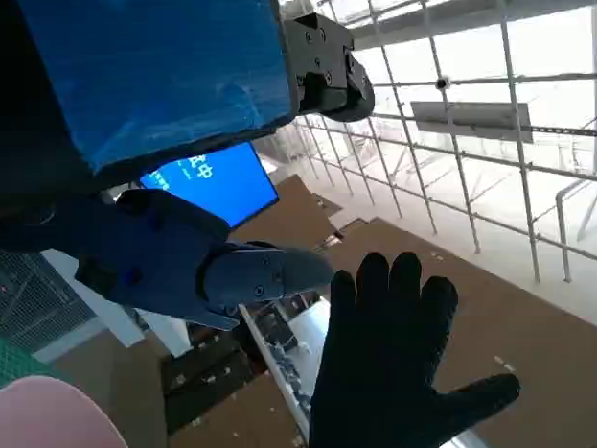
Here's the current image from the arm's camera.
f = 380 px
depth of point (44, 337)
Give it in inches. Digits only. 45.7
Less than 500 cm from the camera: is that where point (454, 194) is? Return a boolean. true
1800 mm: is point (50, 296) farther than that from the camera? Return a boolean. false
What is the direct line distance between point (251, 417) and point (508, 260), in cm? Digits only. 223.8
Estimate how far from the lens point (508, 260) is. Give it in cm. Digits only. 293.5
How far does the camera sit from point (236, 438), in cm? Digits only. 206.4
